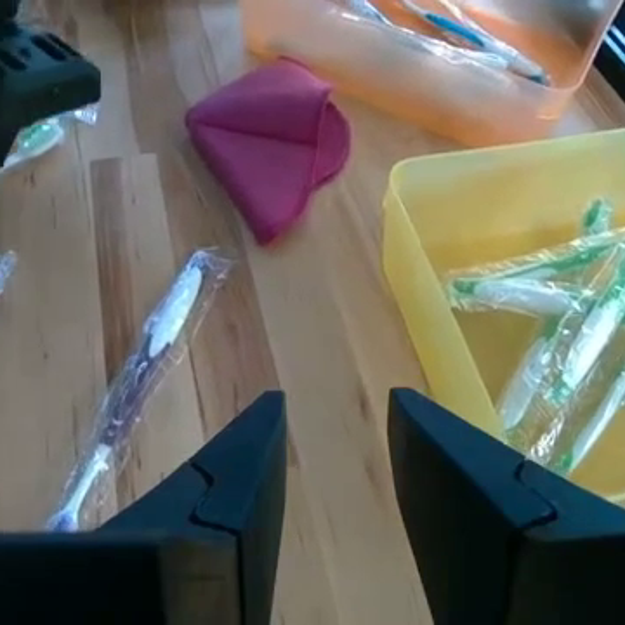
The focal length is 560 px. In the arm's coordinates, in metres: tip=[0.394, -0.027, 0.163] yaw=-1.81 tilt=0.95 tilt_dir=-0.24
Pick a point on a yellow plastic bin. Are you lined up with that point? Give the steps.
Yellow plastic bin: at (455, 191)
Spot straight below the gripper: (312, 565)
Error right in the picture: about 0.081 m
Error up in the picture: about 0.188 m
Picture right, in the arm's axes = (cos(yaw), sin(yaw)) = (cos(-1.81), sin(-1.81)) = (-0.237, -0.972)
Picture up, in the arm's axes = (-sin(yaw), cos(yaw)) = (0.972, -0.237)
Move = error right * picture right + error up * picture up = 0.081 * (-0.237, -0.972) + 0.188 * (0.972, -0.237) = (0.164, -0.123) m
Target = tip + move = (0.394, -0.027) + (0.164, -0.123) = (0.558, -0.150) m
Distance to move = sqrt(0.164^2 + (-0.123)^2) = 0.205 m
Lined up (within 0.02 m)? 0.205 >= 0.02, so no
